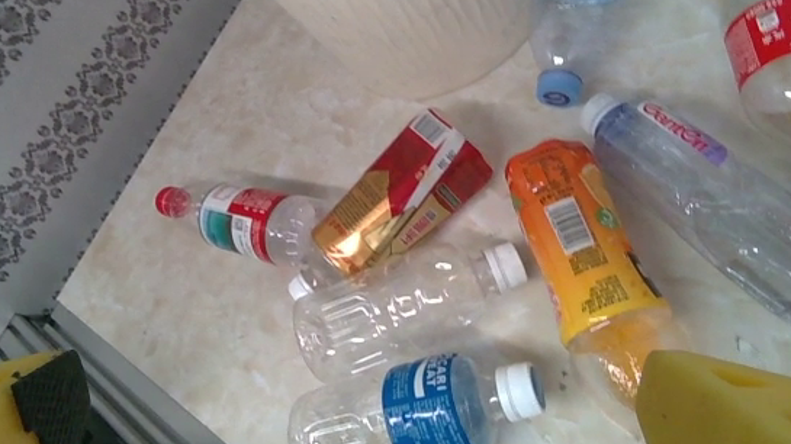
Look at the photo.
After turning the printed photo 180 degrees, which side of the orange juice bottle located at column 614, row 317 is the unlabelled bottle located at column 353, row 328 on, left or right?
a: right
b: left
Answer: a
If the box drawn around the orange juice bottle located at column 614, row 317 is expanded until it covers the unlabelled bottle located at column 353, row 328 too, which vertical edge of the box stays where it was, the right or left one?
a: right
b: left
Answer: a
